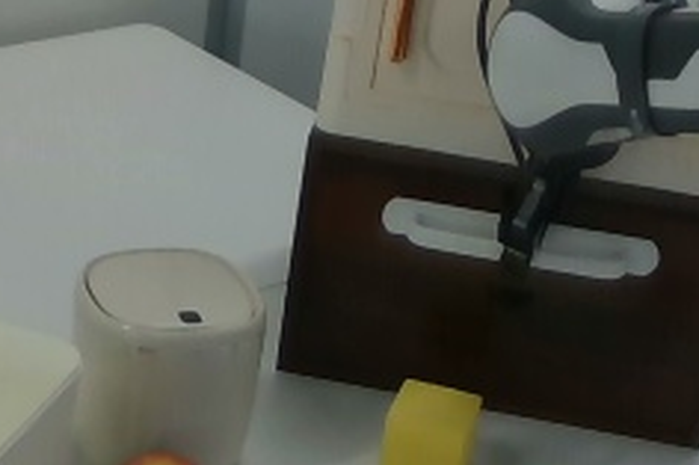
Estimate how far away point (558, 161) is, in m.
1.212
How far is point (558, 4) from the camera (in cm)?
99.8
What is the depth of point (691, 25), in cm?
90.3
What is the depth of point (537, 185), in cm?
123.4
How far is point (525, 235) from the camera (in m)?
1.241
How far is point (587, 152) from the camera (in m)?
1.203
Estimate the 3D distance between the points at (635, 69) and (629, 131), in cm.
10.1
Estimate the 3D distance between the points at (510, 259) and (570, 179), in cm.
9.1
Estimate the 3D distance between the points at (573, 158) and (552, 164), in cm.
1.5
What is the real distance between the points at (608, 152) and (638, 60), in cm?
27.6
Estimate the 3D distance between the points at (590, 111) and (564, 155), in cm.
22.6
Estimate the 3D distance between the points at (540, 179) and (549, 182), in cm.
0.7
